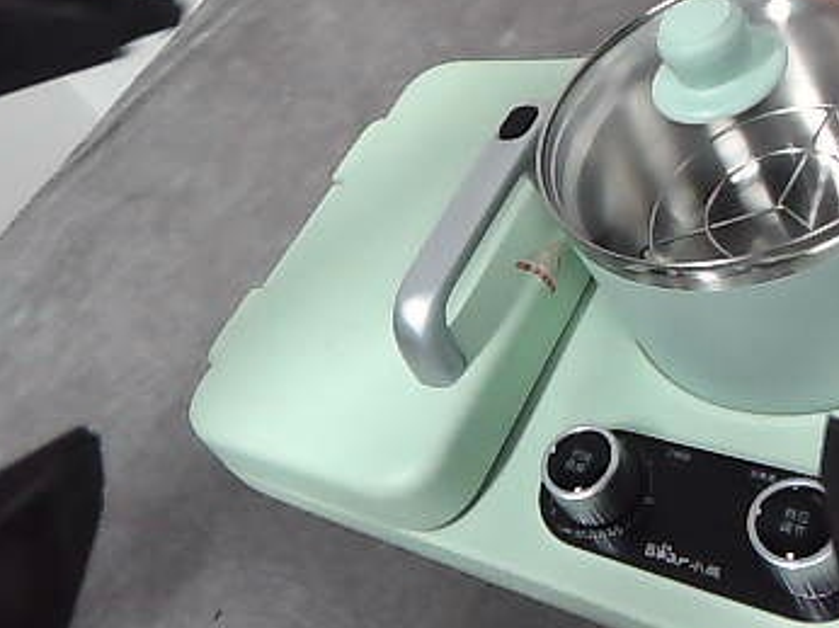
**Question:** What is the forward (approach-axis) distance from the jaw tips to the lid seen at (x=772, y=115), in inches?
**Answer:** 10.8 inches

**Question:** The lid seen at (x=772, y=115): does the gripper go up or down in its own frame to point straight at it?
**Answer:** Down

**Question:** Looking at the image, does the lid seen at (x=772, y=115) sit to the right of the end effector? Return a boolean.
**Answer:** True

